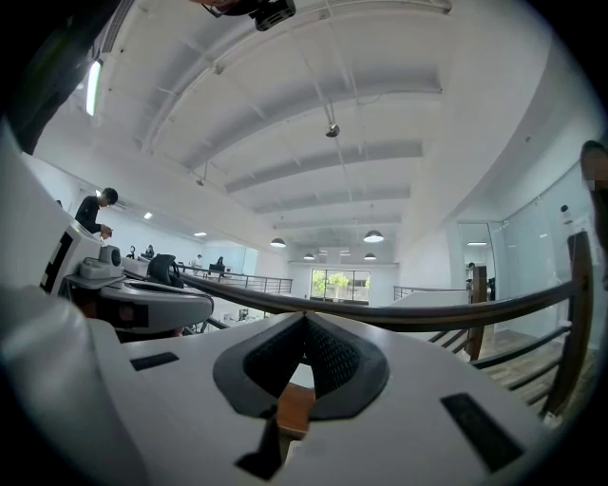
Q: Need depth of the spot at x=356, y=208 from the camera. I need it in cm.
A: That's 439.3 cm.
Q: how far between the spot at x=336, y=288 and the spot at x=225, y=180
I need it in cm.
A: Close to 556.2 cm.
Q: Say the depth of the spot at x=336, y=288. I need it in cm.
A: It's 568.4 cm away.
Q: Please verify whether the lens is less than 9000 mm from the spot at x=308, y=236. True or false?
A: True
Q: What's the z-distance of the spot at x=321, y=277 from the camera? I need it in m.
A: Somewhere near 5.962 m.
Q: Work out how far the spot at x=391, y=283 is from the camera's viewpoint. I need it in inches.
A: It's 199.0 in away.
